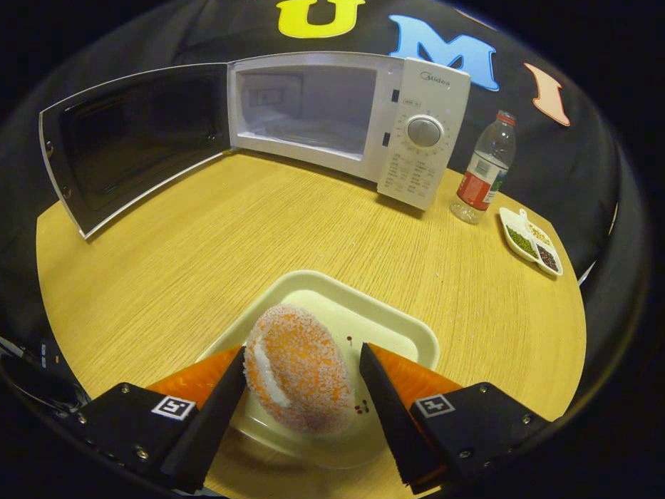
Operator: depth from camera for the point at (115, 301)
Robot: That's 14.6 cm.
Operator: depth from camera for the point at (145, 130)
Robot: That's 22.6 cm.
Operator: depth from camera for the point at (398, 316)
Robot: That's 17.9 cm.
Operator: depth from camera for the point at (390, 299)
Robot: That's 21.1 cm.
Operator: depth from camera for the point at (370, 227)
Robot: That's 29.1 cm.
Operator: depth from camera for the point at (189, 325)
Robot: That's 15.5 cm.
